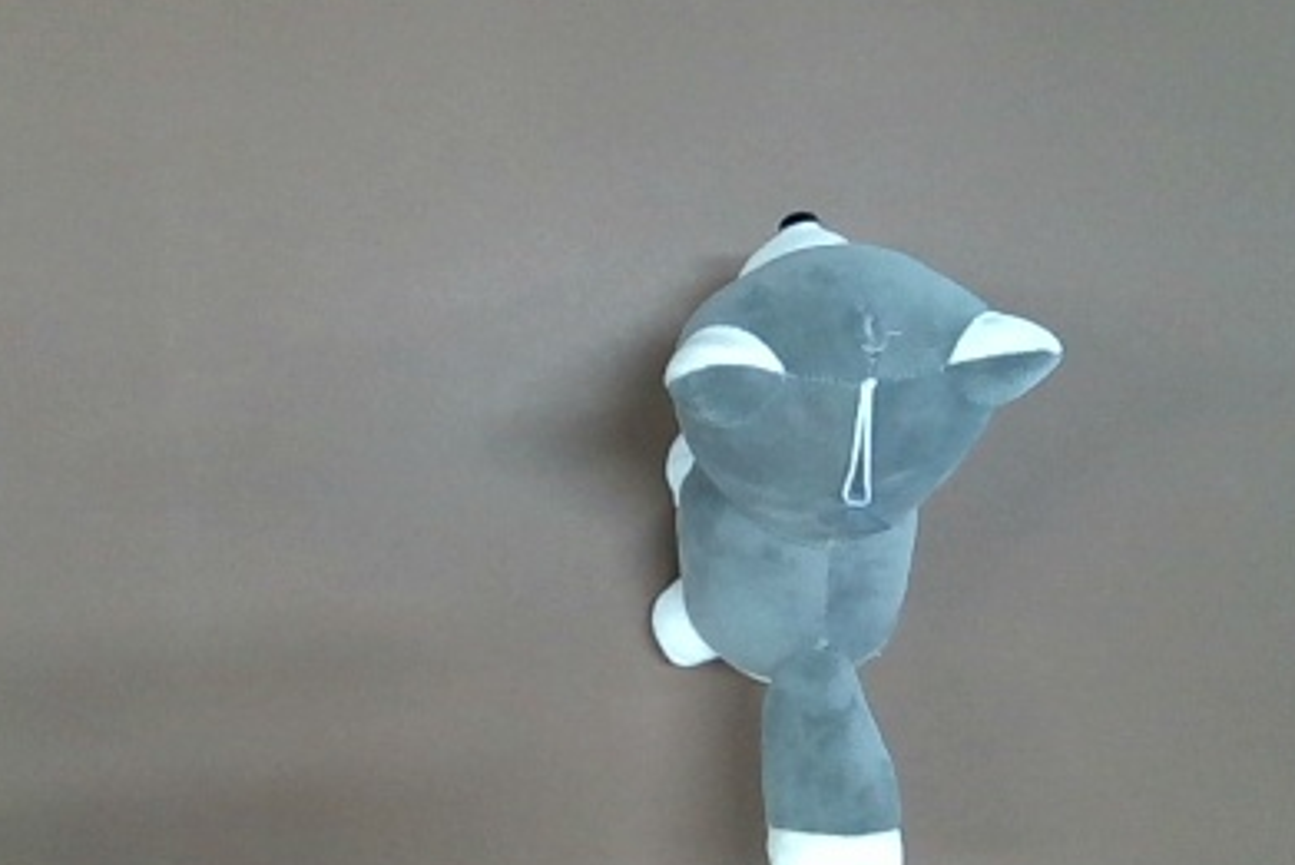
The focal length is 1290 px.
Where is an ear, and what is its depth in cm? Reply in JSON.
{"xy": [1001, 352], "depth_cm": 44.7}
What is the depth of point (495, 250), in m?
0.603
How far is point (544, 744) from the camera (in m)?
0.609
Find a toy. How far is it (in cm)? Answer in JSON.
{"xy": [839, 376], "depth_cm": 45.0}
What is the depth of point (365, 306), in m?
0.602
